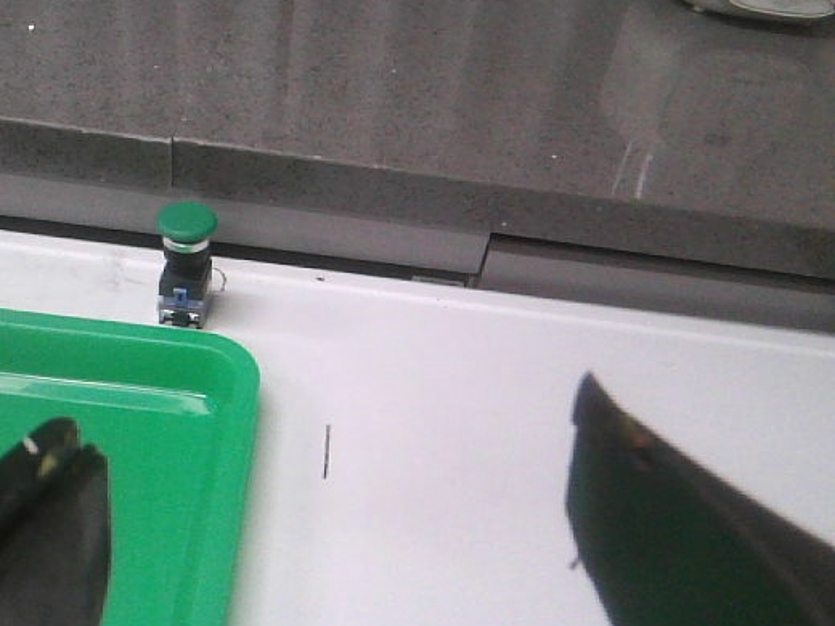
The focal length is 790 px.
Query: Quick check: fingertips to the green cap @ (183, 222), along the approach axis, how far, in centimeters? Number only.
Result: 36.0
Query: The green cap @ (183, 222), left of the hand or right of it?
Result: left
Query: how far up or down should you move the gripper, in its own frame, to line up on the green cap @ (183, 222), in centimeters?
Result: 8.1 down
